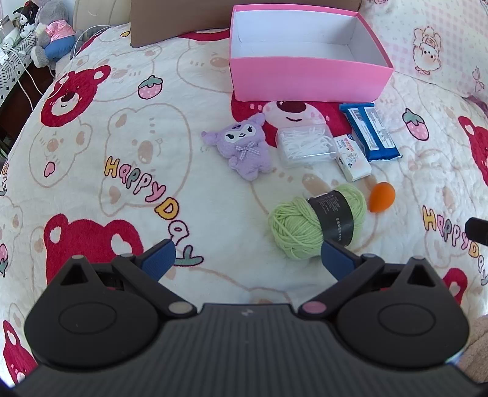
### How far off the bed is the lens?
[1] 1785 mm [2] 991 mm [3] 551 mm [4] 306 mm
4

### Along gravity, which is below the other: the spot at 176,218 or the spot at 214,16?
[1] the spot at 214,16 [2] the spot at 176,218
2

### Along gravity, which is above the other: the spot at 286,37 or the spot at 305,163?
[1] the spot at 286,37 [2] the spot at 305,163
1

